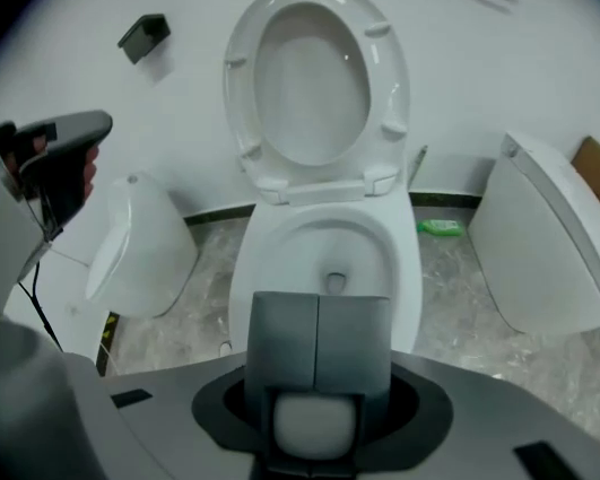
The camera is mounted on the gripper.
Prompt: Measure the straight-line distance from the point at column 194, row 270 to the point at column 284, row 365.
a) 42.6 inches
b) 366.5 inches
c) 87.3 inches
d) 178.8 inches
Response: a

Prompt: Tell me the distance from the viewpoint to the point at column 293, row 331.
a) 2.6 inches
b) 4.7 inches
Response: a

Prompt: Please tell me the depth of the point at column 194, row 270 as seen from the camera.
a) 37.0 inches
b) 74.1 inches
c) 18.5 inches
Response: a

